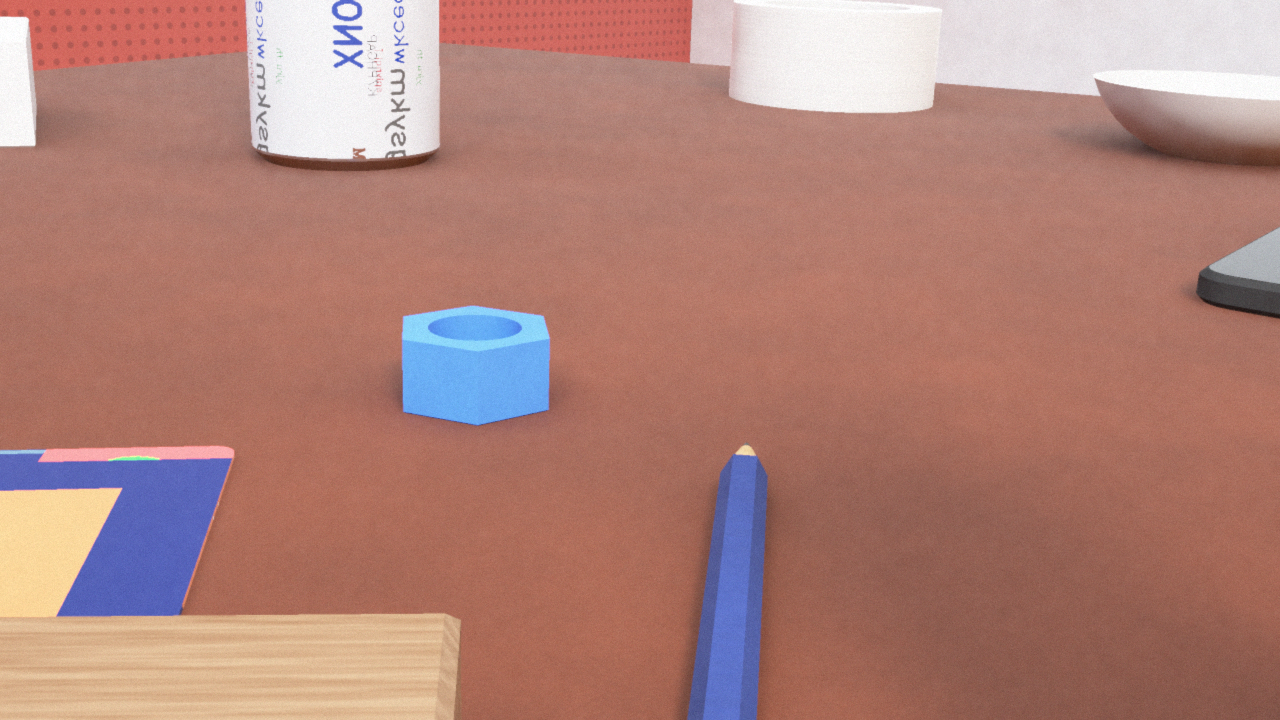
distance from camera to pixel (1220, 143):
55.0 centimetres
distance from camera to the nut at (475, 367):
23.9 centimetres
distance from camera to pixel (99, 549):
18.9 centimetres
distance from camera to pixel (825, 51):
67.8 centimetres
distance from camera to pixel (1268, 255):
36.2 centimetres
